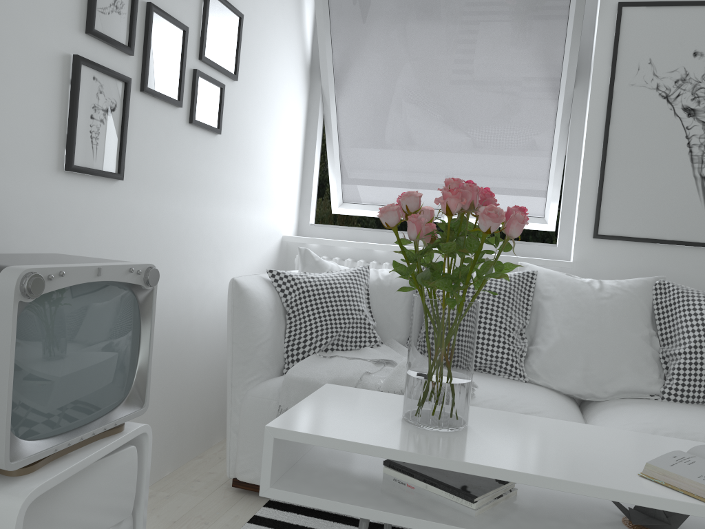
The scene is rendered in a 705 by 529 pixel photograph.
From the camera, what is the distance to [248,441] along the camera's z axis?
2.13m

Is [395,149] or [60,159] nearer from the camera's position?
[60,159]

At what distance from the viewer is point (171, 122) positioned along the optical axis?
2083 millimetres

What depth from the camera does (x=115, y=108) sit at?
5.85 ft

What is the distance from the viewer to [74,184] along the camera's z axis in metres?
1.67

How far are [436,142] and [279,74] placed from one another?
3.08 ft

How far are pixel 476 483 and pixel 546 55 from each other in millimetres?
2260

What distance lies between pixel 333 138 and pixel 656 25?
5.49 feet

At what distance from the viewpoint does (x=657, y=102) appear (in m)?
2.73

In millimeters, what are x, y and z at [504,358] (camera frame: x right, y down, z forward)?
(587, 362, 2350)

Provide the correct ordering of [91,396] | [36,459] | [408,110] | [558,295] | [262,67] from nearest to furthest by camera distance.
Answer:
[36,459]
[91,396]
[558,295]
[262,67]
[408,110]

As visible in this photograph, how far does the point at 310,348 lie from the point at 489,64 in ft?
5.62

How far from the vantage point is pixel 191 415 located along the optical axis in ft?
7.92

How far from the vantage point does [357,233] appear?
327 cm

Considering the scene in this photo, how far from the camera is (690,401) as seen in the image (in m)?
2.17

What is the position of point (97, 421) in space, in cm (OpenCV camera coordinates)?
(-53, 33, 127)

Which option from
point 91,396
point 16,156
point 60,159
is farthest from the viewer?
point 60,159

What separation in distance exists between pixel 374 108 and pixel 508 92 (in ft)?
2.32

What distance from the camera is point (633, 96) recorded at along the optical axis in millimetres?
2760

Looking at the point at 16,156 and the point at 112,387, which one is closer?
the point at 112,387

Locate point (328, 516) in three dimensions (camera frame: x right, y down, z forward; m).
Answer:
(-0.08, 0.85, 2.06)

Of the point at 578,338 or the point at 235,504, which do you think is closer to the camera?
the point at 235,504

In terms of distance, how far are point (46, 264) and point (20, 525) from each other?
451 mm
